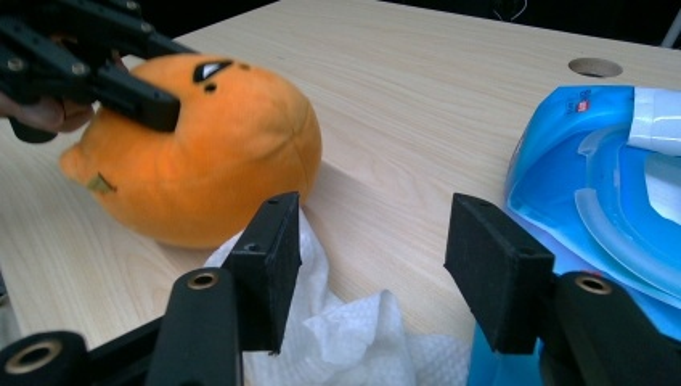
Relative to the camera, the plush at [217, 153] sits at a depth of 17.1 centimeters.
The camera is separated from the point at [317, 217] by 25.0 centimeters.
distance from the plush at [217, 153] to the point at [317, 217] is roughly 9.8 centimeters
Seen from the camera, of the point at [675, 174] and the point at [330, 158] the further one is the point at [330, 158].
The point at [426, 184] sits 26.4 centimeters from the camera.
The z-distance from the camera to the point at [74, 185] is 30.6 centimeters.
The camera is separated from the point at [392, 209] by 24.9 centimeters.
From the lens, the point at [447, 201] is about 24.9 centimeters away.
